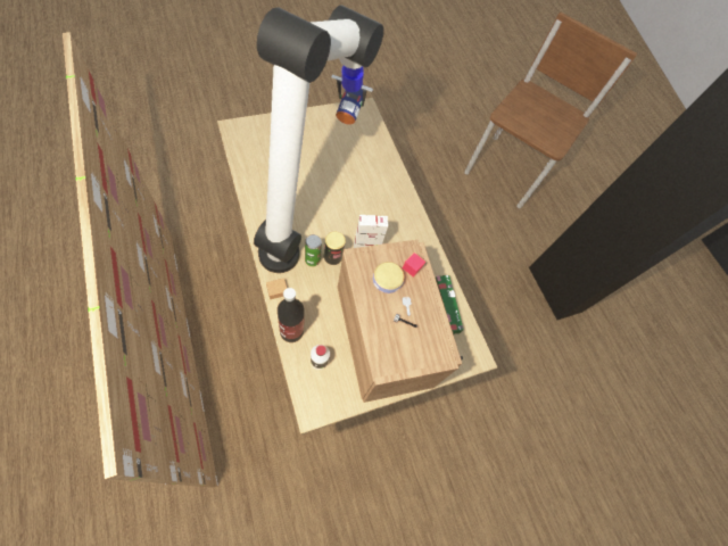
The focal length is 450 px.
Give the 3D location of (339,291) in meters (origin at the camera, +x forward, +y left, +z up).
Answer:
(1.471, 0.081, -0.062)

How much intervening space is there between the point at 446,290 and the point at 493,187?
4.798 feet

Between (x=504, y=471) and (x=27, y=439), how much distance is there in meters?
2.036

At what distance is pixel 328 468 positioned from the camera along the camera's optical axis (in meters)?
1.932

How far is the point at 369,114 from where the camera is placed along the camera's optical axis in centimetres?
187.8

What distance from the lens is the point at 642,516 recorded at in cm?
200.4

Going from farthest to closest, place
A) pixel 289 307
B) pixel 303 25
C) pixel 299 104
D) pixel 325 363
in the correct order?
pixel 325 363 > pixel 289 307 > pixel 299 104 > pixel 303 25

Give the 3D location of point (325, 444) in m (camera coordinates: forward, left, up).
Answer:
(1.973, 0.168, -0.756)

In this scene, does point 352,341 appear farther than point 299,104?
Yes

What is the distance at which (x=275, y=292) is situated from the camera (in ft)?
4.708

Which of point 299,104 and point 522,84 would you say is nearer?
point 299,104

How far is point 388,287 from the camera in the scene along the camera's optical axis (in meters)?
1.218

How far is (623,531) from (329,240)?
1845 millimetres

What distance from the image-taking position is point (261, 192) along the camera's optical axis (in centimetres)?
163.7

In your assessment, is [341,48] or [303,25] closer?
[303,25]

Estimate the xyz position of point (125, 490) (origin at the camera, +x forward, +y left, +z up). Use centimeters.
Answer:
(180.1, 96.1, -87.8)

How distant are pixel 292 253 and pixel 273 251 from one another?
0.250 feet

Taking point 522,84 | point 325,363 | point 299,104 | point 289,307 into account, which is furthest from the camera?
point 522,84

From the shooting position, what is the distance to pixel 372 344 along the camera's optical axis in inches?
46.36

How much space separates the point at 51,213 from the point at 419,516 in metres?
2.314

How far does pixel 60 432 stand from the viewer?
6.113 feet

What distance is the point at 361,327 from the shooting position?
3.919 ft

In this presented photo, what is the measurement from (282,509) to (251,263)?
3.787ft
